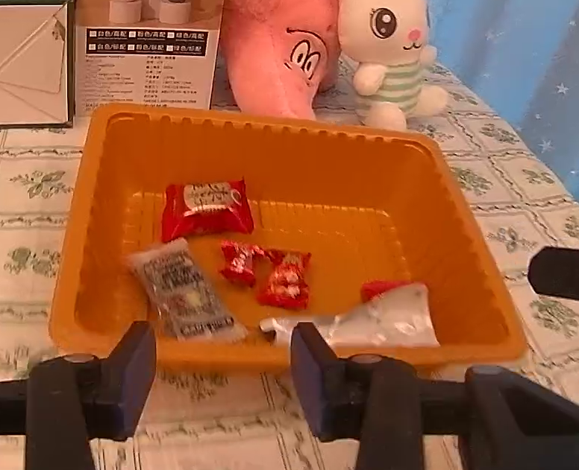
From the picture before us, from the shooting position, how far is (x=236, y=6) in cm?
49.8

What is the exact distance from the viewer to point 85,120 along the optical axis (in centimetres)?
49.2

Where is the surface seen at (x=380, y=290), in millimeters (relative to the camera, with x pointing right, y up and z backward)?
(64, -39, -388)

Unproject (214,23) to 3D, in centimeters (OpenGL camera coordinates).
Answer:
(-6.6, 19.2, -47.6)

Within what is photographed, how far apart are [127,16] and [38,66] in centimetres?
9.0

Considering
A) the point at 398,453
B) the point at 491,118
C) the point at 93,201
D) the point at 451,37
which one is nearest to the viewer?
the point at 398,453

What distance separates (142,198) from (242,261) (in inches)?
4.16

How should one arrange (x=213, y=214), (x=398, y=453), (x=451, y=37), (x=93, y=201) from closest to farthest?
(x=398, y=453), (x=93, y=201), (x=213, y=214), (x=451, y=37)

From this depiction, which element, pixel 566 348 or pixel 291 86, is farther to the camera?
pixel 291 86

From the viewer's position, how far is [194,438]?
11.63 inches

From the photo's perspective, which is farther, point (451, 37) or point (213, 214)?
point (451, 37)

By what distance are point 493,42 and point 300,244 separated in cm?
60.2

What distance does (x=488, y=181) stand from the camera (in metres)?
0.557

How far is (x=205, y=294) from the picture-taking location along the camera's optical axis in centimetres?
34.1

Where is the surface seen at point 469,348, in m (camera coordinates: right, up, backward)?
(0.105, -0.066, -0.305)

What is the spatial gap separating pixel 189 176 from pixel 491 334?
24.9 centimetres

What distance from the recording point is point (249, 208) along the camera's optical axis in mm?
437

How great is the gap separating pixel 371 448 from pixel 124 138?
1.180 ft

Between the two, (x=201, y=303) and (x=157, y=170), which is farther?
(x=157, y=170)

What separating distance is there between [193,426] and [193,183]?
0.645ft

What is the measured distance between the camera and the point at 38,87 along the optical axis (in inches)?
17.32

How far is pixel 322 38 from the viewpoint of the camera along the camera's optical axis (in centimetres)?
53.1

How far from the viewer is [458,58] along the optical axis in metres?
0.842
